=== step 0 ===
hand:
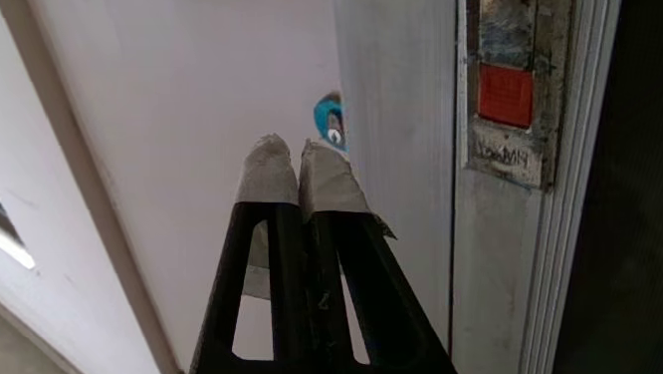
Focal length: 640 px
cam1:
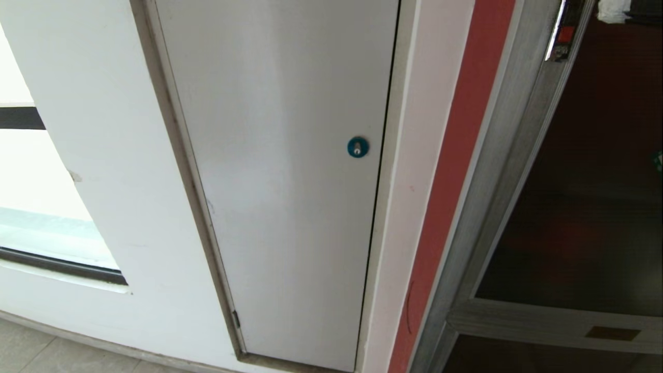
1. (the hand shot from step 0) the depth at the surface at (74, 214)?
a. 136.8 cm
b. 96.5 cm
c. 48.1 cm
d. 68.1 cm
b.
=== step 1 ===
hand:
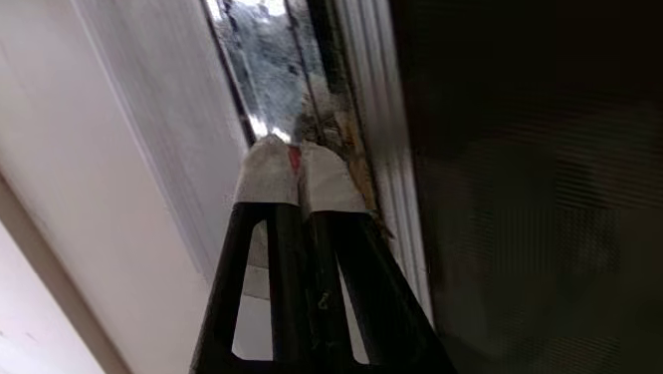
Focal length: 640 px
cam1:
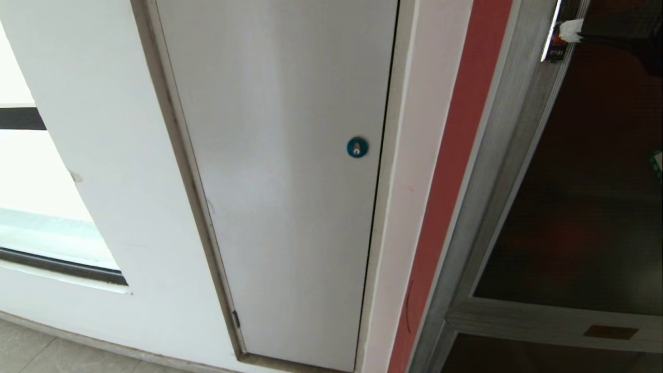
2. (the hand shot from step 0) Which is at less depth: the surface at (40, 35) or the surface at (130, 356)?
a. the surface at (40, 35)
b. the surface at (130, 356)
a.
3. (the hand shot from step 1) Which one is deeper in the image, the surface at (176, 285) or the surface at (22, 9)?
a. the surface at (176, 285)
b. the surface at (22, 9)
a.
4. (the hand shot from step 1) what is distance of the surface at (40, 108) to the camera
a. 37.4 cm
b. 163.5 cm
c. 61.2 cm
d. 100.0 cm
c.
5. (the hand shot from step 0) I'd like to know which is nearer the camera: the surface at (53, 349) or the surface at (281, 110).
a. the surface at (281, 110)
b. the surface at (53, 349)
a.
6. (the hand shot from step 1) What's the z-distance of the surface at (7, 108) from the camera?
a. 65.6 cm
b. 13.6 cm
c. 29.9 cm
a.
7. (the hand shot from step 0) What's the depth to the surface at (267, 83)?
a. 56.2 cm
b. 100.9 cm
a.
